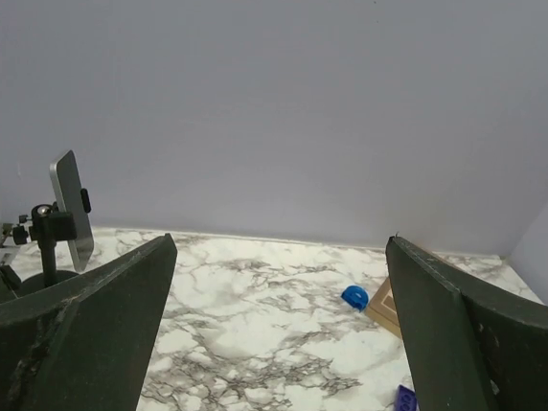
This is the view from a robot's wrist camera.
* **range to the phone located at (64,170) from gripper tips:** 402 mm
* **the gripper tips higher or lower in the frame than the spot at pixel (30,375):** higher
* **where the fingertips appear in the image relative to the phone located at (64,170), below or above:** below
